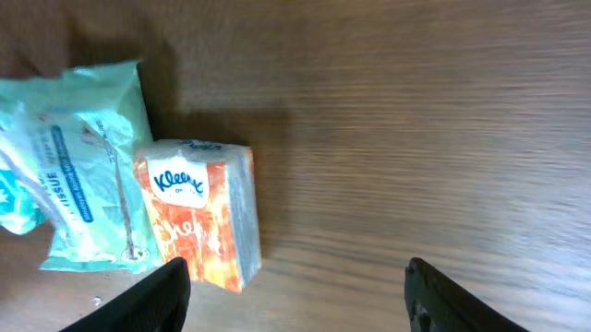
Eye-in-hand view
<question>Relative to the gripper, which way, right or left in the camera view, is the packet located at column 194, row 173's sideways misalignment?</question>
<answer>left</answer>
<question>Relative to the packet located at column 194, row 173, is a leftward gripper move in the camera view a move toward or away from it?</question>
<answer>toward</answer>
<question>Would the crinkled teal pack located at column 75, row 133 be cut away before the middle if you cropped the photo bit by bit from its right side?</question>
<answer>no</answer>
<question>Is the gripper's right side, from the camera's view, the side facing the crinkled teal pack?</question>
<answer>no</answer>
